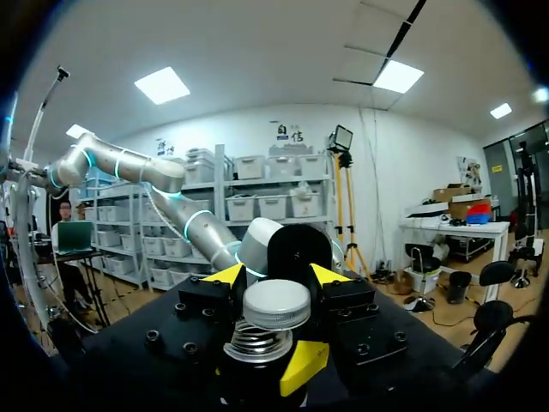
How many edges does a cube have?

Twelve edges

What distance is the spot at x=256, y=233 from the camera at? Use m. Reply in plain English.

Looks like 0.34 meters.

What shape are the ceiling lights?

The ceiling lights are flat, four-sided panels.

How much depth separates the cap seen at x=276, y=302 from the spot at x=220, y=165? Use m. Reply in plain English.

1.67 meters behind.

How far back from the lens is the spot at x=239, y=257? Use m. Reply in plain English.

0.35 meters or so.

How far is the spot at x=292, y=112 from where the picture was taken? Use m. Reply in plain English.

It's roughly 2.20 meters from the lens.

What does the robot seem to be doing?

It seems to be screwing or unscrewing a lid on a container held by the gripper.

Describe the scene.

A wide-angle view shows a bright, white-walled room with a jointed silver robot arm and a black gripper with yellow parts in front. Grey shelves full of storage bins line the back wall, with a work light on a yellow stand beside them. A person is at the left near a laptop, and a white table with boxes is on the right.

